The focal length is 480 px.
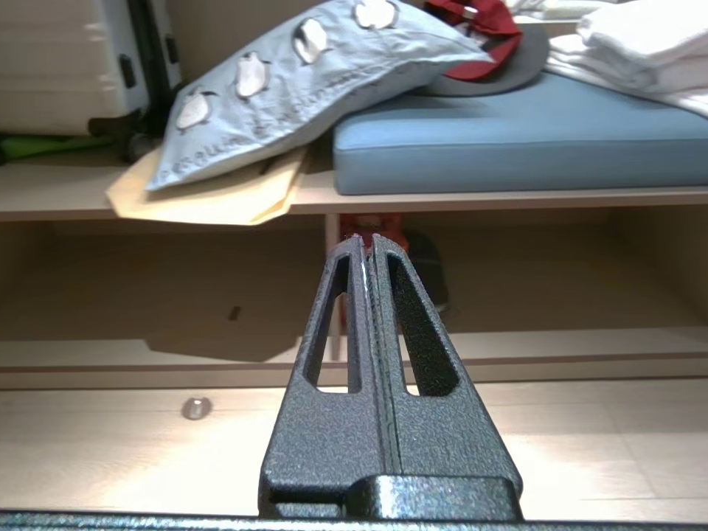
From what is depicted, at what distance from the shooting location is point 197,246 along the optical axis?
4.058 ft

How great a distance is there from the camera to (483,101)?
32.60 inches

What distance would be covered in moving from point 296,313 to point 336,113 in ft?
1.496

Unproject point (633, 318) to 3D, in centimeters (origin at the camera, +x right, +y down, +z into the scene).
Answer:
(58.4, 11.1, 104.4)

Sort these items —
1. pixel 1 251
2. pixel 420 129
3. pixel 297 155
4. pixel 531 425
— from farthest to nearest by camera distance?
pixel 1 251
pixel 531 425
pixel 297 155
pixel 420 129

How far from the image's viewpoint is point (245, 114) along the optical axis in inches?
29.95

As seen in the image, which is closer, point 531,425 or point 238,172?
point 238,172

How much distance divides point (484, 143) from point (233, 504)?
69.7 centimetres

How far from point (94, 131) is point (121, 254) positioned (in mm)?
485

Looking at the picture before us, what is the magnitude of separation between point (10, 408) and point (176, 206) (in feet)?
1.962

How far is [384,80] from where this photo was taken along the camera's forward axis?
0.750 metres

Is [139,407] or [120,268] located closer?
[139,407]

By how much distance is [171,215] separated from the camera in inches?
27.41

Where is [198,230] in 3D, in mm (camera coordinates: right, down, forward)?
(-421, -96, 1289)

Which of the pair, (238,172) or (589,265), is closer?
(238,172)

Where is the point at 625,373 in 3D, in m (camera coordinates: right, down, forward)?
(0.543, 0.217, 0.995)

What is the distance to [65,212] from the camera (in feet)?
2.384

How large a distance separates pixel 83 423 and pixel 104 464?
111 millimetres

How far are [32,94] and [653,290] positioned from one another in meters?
1.298

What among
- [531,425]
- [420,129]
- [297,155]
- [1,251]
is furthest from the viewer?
[1,251]

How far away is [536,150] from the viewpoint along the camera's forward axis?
73.8cm

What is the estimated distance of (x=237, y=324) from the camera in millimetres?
1021

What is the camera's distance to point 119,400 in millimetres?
941
